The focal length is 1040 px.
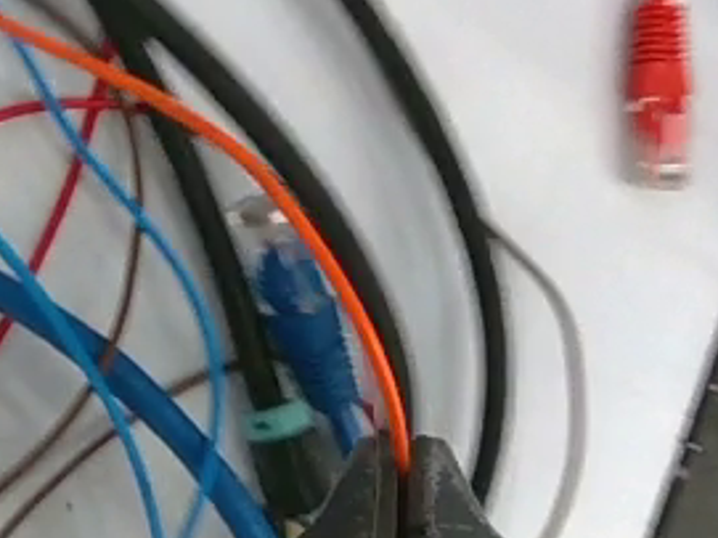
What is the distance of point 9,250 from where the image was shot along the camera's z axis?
0.537 feet

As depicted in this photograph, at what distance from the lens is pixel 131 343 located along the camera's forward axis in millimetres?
188

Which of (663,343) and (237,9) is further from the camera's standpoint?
(663,343)

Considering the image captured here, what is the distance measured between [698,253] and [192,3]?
140 millimetres

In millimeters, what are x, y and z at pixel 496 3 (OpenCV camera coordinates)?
(30, -58, 230)

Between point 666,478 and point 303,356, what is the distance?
112mm

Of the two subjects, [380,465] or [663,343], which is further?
[663,343]

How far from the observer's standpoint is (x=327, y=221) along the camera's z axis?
0.628 ft

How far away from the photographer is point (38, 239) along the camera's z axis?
18.0 cm

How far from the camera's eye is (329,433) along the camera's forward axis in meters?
0.198

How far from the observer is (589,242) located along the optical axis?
242 millimetres

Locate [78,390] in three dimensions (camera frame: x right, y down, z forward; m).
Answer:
(-0.049, 0.021, 0.182)

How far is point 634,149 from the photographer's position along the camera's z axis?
0.249 m

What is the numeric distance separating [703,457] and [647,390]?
2.5cm

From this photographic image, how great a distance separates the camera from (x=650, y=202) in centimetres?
25.1

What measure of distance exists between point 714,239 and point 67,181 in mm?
162

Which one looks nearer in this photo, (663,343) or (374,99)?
(374,99)

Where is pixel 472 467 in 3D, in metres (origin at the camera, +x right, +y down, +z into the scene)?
(0.024, 0.042, 0.214)

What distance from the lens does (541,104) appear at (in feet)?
0.773

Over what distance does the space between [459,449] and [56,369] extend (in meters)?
0.087

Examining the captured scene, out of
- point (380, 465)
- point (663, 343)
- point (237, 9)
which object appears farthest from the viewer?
point (663, 343)

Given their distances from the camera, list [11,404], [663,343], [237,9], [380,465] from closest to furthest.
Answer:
[380,465]
[11,404]
[237,9]
[663,343]
